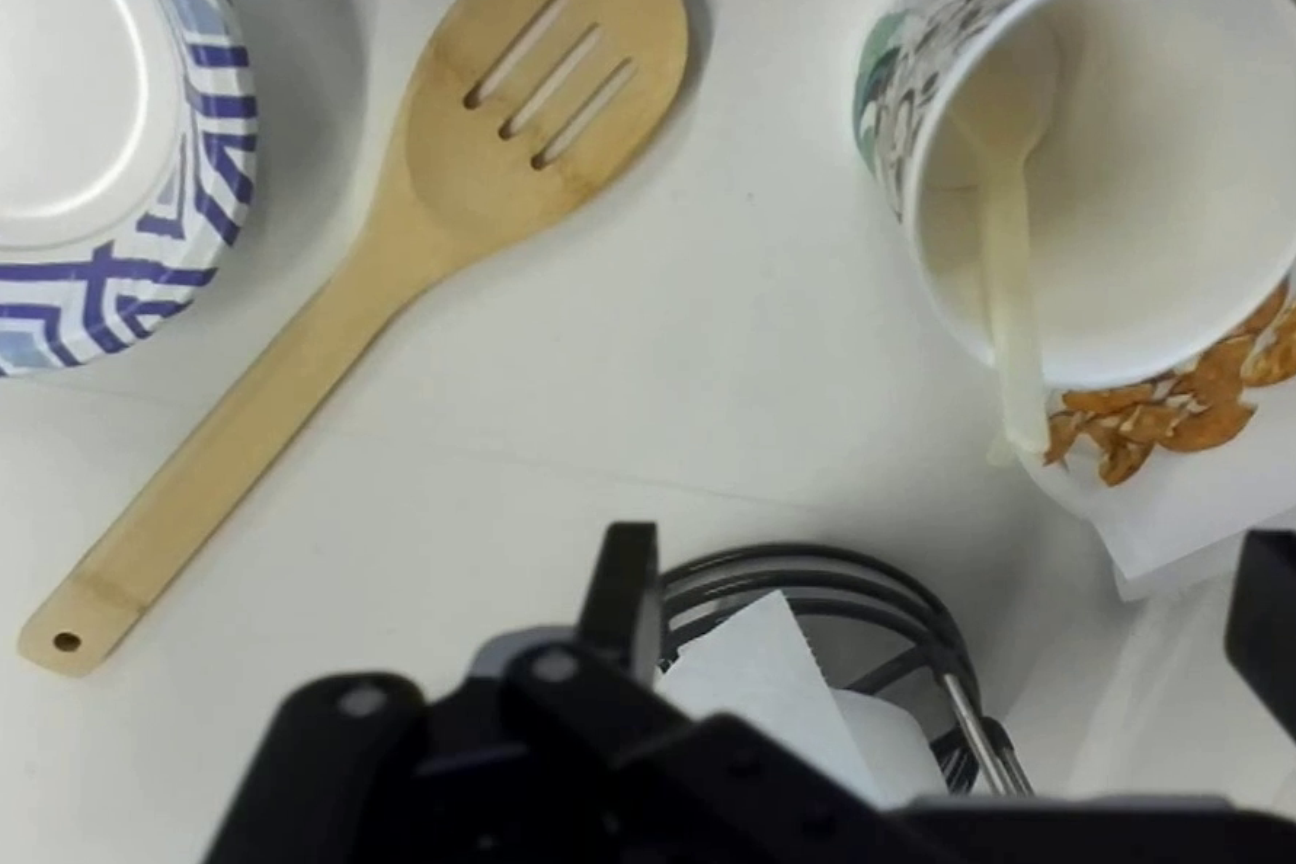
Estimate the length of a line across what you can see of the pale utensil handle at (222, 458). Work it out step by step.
Actual size ≈ 2.3 cm
Edges: (192, 433), (253, 485)
Apparent size = sqrt((253 - 192)^2 + (485 - 433)^2) = 80 px
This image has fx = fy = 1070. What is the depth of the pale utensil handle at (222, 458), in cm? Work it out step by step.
Distance from the camera = focal length * actual size / apparent size = 1070 * 2.3 / 80 = 30.8 cm
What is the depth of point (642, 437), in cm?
34.9
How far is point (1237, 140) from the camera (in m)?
0.232
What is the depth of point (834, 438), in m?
0.360
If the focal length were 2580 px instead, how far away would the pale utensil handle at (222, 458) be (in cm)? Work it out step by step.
Distance from the camera = focal length * actual size / apparent size = 2580 * 2.3 / 80 = 74.2 cm
